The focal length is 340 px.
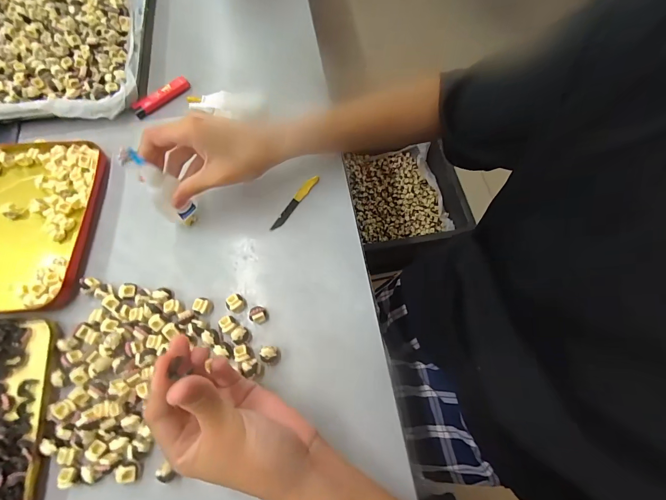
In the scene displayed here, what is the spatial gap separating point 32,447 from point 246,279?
0.219 meters

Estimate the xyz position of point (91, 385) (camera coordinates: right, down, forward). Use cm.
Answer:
(-21.4, 12.0, 29.8)

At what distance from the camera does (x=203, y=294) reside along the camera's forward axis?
1.119 ft

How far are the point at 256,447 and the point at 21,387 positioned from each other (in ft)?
0.820

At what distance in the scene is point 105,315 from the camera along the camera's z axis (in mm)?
322

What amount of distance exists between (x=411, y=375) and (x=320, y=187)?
0.268 m

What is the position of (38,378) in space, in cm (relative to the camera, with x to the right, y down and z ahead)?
(-26.6, 11.6, 30.4)

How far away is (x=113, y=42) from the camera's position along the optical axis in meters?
0.451

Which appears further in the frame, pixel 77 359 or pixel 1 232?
pixel 1 232

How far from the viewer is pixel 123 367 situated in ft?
0.976

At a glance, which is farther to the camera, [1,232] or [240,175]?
[1,232]

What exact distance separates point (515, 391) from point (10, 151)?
632 mm

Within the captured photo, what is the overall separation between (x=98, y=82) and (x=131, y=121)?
0.073m

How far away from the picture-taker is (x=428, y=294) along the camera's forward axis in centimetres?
48.7

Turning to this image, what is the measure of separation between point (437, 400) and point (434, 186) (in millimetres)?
796

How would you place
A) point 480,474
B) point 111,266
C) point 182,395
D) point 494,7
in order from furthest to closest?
point 494,7, point 480,474, point 111,266, point 182,395

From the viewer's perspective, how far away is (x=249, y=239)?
361 millimetres

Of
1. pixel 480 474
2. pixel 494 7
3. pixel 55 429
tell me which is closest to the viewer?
pixel 55 429

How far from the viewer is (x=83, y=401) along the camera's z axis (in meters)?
0.293

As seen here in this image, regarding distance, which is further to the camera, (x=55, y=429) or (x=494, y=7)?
(x=494, y=7)

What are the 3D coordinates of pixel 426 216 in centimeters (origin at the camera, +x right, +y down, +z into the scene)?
(28.9, -10.2, 104.0)

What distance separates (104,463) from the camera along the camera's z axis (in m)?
0.275

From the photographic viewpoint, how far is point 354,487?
22.6cm
